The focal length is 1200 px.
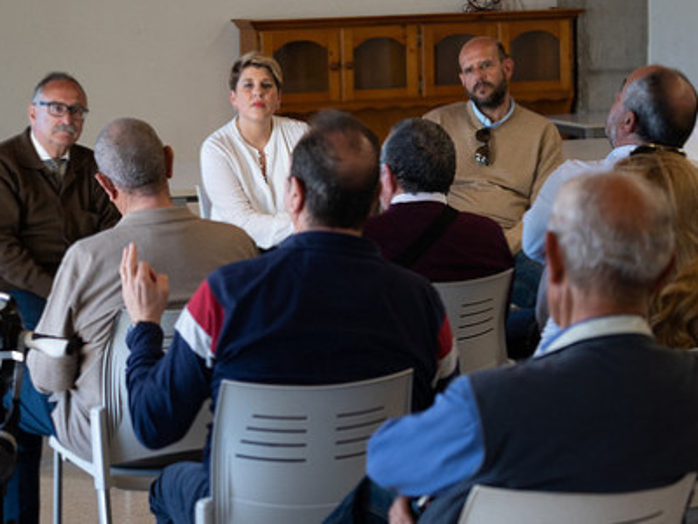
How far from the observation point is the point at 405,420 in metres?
1.68

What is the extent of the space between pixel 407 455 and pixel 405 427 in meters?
0.04

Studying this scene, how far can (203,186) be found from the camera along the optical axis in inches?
182

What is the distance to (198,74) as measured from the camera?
7753mm

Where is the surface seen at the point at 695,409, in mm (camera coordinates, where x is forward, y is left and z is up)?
(1636, -475, -202)

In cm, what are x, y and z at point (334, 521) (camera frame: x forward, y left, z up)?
(213, 3, -46)

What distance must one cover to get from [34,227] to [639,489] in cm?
292

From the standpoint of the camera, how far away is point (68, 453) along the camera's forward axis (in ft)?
9.68

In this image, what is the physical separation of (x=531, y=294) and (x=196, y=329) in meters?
2.35

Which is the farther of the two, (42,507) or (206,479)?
(42,507)

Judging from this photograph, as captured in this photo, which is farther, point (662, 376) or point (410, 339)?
point (410, 339)

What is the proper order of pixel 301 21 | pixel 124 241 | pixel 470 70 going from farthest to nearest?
pixel 301 21 > pixel 470 70 > pixel 124 241

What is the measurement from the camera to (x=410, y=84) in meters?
7.90

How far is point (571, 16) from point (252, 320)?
6501mm

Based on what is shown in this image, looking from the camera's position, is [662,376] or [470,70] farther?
[470,70]

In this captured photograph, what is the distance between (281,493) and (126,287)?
52 centimetres

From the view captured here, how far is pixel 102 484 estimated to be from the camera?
278cm

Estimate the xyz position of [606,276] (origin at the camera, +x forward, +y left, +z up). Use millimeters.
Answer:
(1645, -355, -20)

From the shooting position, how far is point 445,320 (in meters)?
2.27

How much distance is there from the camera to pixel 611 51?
819 centimetres

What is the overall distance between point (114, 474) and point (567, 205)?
5.04ft

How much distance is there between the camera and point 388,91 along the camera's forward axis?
25.9 ft

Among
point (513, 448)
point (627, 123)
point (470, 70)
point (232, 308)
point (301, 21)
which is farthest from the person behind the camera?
point (301, 21)
